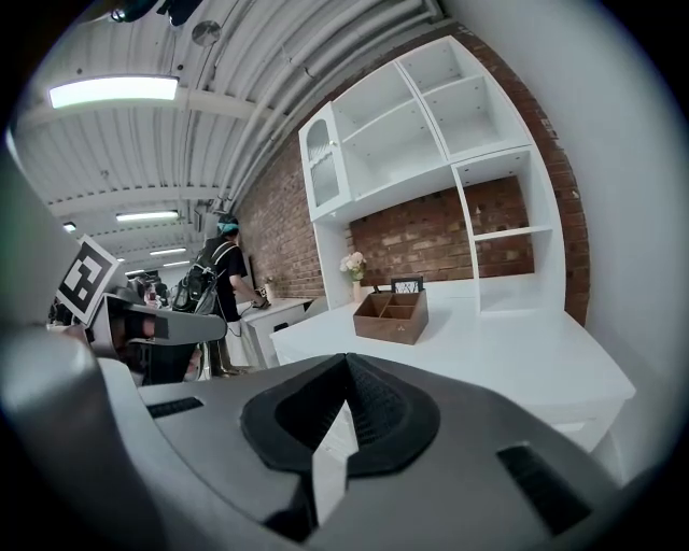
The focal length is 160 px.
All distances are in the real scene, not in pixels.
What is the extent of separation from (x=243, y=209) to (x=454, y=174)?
317.0cm

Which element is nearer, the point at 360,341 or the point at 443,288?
the point at 360,341

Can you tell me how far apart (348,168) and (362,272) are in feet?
1.812

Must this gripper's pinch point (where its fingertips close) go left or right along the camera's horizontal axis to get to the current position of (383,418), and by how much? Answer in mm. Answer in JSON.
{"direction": "right", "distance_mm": 26}

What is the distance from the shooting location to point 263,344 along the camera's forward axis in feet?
3.629

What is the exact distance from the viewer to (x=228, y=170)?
1.699 meters

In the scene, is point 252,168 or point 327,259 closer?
point 327,259

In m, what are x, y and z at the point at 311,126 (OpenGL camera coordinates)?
(-0.207, 0.885, -0.771)

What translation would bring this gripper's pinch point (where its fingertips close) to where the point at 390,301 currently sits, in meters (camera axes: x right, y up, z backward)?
(0.147, -0.038, -0.393)

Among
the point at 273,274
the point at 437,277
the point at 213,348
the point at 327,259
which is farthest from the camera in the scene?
the point at 273,274

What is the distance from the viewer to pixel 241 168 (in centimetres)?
176.9

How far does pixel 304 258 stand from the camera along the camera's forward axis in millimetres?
1523

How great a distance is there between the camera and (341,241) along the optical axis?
1.025m

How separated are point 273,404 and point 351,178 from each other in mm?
817

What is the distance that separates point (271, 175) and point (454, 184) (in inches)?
79.11

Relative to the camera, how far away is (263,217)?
6.612 ft

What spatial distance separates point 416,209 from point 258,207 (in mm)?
2158

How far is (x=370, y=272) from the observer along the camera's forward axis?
1058mm

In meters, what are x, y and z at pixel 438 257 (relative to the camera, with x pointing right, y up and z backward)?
(0.477, 0.080, -0.771)

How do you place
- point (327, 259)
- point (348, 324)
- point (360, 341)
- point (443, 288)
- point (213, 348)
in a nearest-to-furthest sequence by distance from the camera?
point (213, 348), point (360, 341), point (348, 324), point (443, 288), point (327, 259)

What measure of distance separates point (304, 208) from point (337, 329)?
1216mm

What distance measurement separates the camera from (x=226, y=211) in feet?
8.967

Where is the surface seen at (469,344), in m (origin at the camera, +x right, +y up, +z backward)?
(0.295, -0.171, -0.314)

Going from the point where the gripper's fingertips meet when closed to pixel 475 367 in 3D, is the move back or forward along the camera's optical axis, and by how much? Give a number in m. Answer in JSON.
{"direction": "forward", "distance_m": 0.133}

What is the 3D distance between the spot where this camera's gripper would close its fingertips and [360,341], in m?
0.402

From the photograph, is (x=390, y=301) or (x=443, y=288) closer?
(x=390, y=301)

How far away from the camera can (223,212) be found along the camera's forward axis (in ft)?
8.898
